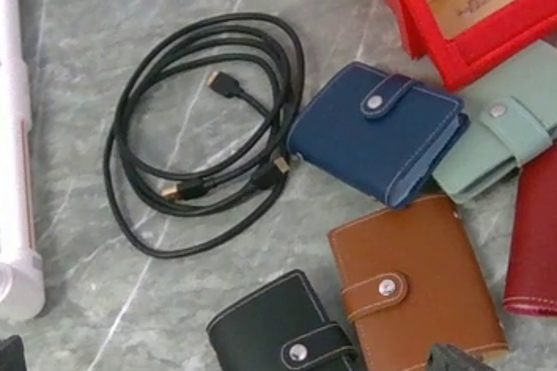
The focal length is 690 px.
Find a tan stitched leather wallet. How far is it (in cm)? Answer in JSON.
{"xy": [419, 304], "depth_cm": 38.8}
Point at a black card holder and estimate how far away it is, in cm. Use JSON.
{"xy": [284, 349], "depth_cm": 39.3}
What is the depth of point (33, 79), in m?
0.601
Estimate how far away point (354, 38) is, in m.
0.497
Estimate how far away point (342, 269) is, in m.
0.415
